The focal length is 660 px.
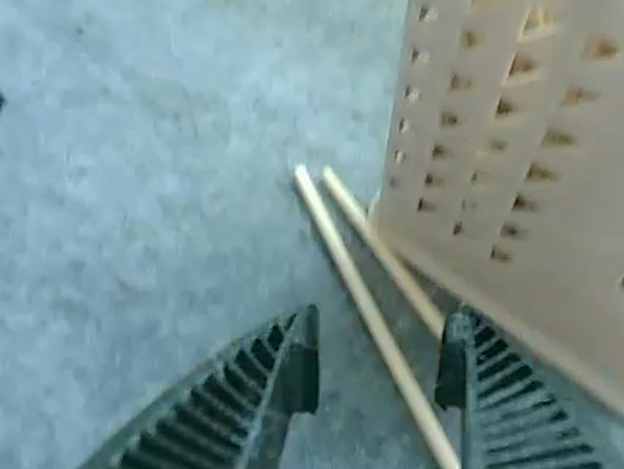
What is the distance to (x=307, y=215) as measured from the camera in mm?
270

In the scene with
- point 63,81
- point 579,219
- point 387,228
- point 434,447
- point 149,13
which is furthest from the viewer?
point 149,13

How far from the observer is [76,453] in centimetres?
21.1

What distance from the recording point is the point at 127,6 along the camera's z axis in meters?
0.346

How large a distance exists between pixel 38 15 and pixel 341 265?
21.0 cm

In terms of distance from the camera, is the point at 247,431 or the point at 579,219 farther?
the point at 579,219

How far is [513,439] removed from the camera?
9.1cm

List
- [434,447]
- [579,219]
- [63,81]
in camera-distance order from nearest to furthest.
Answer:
[579,219] < [434,447] < [63,81]

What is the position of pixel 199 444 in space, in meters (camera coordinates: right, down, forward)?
(-0.015, 0.028, 0.092)

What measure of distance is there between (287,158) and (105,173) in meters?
0.075

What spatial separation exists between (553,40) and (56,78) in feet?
0.780

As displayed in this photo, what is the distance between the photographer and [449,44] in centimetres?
17.5

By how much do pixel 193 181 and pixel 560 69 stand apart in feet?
0.544

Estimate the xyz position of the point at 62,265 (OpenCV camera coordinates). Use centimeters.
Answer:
(-9.1, 1.1, 25.1)

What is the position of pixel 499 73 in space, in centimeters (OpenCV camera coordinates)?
(4.9, -4.2, 16.8)

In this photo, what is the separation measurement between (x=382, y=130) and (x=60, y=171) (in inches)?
5.48

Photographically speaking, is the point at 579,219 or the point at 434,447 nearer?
the point at 579,219

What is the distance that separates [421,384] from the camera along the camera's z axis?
228mm

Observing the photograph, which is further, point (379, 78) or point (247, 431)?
point (379, 78)

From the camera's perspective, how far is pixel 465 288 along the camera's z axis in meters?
0.244

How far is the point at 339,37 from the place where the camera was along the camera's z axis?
13.53 inches

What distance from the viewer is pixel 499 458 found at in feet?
0.287
